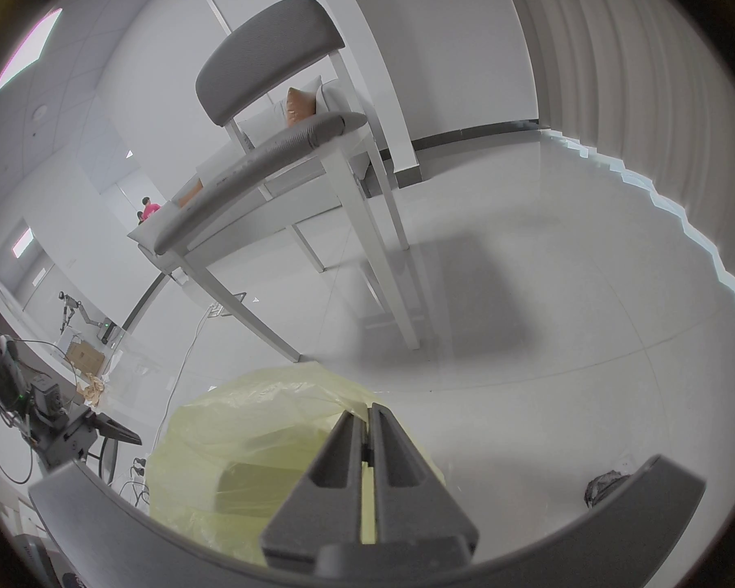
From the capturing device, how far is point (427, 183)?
100.5cm

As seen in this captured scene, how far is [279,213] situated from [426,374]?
1.275ft

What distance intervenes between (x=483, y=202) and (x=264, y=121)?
5.077ft

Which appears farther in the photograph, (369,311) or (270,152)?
(369,311)

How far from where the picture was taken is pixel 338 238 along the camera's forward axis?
94.0 centimetres

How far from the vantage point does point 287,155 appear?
173 millimetres

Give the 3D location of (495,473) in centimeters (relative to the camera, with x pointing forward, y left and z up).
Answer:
(24.2, -21.0, -29.0)

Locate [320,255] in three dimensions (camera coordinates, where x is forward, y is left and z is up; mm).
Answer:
(894, 202, 166)

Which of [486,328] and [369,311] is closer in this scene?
[486,328]

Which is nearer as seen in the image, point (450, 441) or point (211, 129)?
point (450, 441)

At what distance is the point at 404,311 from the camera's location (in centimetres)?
35.7

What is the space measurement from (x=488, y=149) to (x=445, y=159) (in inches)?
12.40

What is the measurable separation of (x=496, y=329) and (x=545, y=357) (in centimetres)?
11.8

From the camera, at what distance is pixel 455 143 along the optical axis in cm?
136.5

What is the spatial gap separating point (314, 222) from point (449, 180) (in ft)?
2.568

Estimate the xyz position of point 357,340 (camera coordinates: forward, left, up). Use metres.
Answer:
(0.533, 0.026, -0.118)

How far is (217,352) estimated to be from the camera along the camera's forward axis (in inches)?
28.91

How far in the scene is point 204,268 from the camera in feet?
1.128

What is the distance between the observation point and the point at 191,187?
165.6cm

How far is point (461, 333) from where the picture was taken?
437 mm

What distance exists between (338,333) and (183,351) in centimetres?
93.9

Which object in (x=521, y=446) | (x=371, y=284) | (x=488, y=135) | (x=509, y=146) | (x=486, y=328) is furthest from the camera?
(x=488, y=135)

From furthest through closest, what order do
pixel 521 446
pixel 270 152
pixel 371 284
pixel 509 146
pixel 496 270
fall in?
1. pixel 509 146
2. pixel 371 284
3. pixel 496 270
4. pixel 521 446
5. pixel 270 152
